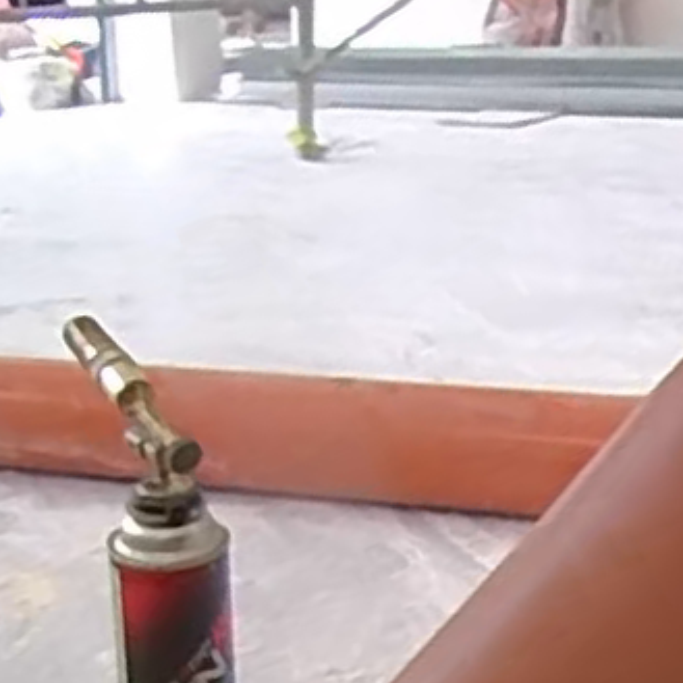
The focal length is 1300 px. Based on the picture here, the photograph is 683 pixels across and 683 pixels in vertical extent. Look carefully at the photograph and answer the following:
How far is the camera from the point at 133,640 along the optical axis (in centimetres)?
70.7

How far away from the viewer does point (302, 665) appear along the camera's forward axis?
0.891 m

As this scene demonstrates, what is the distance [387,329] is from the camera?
5.443ft

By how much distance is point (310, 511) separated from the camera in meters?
1.132

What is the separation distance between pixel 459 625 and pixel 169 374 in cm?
86.0

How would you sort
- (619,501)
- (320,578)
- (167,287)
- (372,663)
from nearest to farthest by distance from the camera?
(619,501) → (372,663) → (320,578) → (167,287)

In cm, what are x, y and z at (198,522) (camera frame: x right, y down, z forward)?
(-7.7, 9.8, 70.1)

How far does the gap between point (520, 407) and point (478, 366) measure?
490 millimetres

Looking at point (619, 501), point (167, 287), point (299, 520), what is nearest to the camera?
point (619, 501)

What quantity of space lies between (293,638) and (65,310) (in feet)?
3.618

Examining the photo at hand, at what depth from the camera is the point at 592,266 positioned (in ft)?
6.601

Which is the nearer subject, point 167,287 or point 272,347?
point 272,347

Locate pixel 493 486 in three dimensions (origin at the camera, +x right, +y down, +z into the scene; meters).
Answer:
(0.127, 0.122, 1.102)

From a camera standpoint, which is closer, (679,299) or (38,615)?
(38,615)

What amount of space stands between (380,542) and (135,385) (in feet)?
1.352

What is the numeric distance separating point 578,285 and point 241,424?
881 millimetres

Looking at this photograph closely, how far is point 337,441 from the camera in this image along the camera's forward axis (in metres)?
1.127

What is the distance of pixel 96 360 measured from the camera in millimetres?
742

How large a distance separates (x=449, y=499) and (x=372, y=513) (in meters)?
0.068

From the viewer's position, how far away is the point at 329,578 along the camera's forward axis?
40.14 inches

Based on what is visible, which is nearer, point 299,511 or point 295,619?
point 295,619

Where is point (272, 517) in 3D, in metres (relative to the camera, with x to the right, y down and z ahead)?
(-0.060, 0.153, 1.128)

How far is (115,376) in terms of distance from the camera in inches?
28.42
